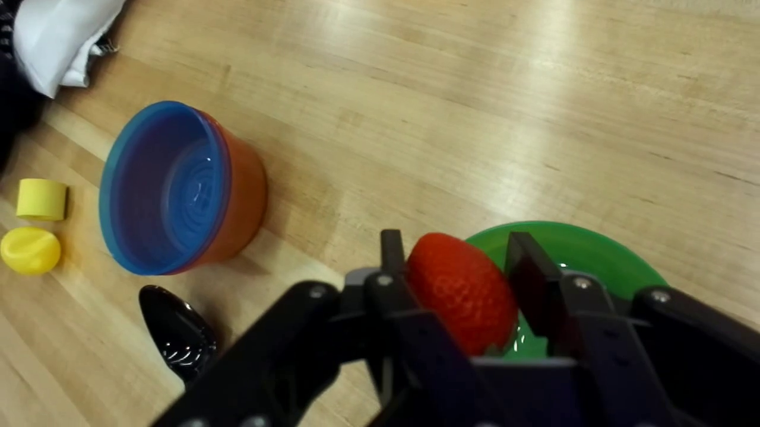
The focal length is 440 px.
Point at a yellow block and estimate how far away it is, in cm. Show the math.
Pixel: (40, 206)
Opposite edges: (39, 220), (43, 179)
Apparent size = √((43 − 39)² + (220 − 179)²) = 41 px
True size ≈ 4.0 cm
Distance = focal length × true size / apparent size = 440 × 4.0 / 41 = 42.9 cm
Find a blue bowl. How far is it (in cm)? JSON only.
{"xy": [164, 182], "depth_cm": 34.6}
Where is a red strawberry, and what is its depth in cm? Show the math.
Pixel: (455, 277)
Opposite edges: (419, 241), (508, 339)
Apparent size = √((508 − 419)² + (339 − 241)²) = 132 px
True size ≈ 4.7 cm
Distance = focal length × true size / apparent size = 440 × 4.7 / 132 = 15.7 cm
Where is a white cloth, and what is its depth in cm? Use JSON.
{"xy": [59, 27], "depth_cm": 41.7}
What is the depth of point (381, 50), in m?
0.30
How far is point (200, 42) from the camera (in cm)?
38.5
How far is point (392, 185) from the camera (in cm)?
28.2
